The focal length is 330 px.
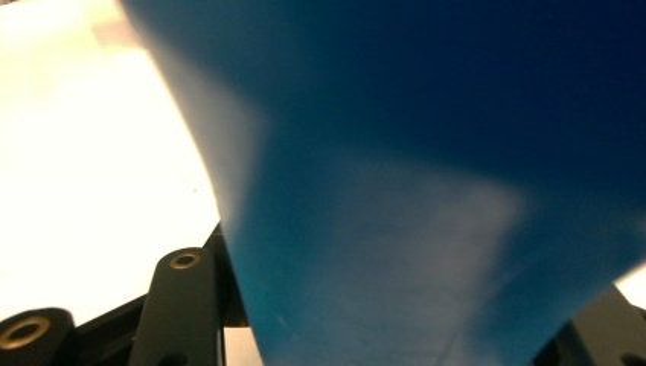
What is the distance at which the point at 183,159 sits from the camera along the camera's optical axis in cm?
23.3

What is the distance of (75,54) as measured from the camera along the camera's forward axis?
342 millimetres

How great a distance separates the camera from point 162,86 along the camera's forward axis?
30.0 cm

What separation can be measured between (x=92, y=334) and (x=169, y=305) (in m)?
0.02

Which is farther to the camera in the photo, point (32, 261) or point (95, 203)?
point (95, 203)

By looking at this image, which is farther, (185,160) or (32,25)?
(32,25)

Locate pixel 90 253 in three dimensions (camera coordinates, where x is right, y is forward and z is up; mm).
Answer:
(-127, 179, -39)

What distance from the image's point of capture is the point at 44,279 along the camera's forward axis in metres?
0.17

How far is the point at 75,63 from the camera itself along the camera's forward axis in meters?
0.33

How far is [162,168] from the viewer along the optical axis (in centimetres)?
22.7

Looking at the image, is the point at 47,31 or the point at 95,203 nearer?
the point at 95,203

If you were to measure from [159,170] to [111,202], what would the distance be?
0.115 feet

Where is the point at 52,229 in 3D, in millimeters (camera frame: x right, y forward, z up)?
(-157, 191, -27)

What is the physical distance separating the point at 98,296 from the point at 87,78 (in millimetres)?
239

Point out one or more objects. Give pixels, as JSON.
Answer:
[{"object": "bottle", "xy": [427, 189]}]

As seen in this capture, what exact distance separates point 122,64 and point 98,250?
0.744 feet

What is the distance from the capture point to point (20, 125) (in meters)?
0.26

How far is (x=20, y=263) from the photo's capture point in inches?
6.91
